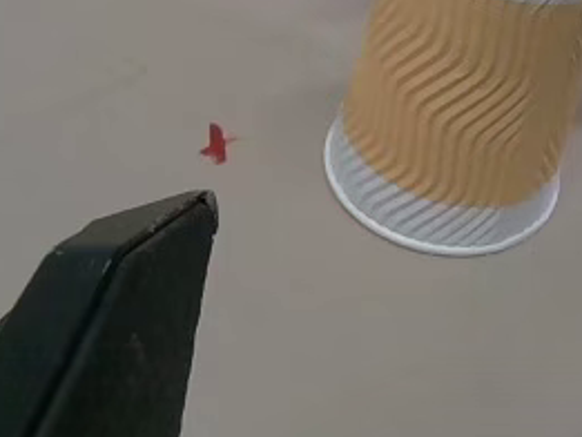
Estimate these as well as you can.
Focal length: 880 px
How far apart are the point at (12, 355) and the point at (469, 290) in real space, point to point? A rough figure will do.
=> 17 cm.
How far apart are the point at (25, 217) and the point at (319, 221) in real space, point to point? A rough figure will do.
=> 7 cm.
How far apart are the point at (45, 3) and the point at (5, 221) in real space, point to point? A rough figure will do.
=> 9 cm.
